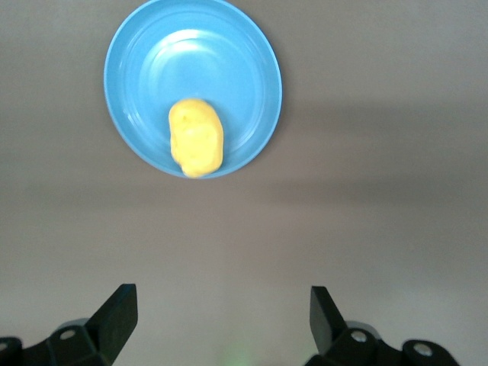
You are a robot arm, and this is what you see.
1. Tell me the distance from the camera to the potato.
Roughly 31.8 cm from the viewpoint.
2. From this photo, how wide is the potato?
Approximately 6.0 cm.
3. Please estimate how far the potato at pixel (196, 137) lies from the plate at pixel (229, 62).
The distance is about 9.7 cm.
4. Estimate the camera's range to the plate.
Estimated at 33.4 cm.
